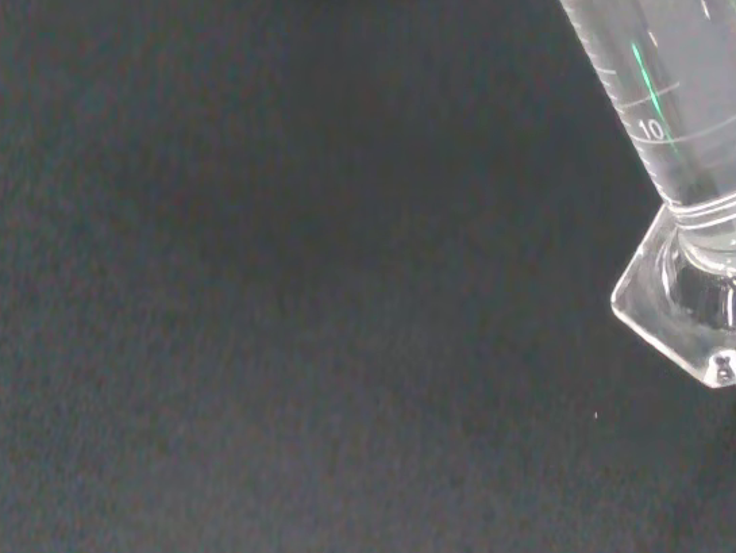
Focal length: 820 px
> How far is the point at <349, 353> from where the picture was taken? (in centimeters) A rough figure will do.
25
> how far the point at <150, 206> from the point at <326, 494>
(in centimeters) A rough figure will do.
11
> Depth reading at the point at <273, 38>? (in centimeters) A rough figure will do.
26
> Distance from the point at <247, 49> to the point at <349, 353>? (in centimeters) A rough figure will do.
10
> Find the distance between the point at <247, 49> and the camera. (in centimeters) A rough figure will do.
27
> Depth of the point at <150, 206> from the viewer? (in centimeters) A rough figure will do.
27
> Report the depth value at the point at <351, 334>. (in centimeters) A rough figure will do.
26
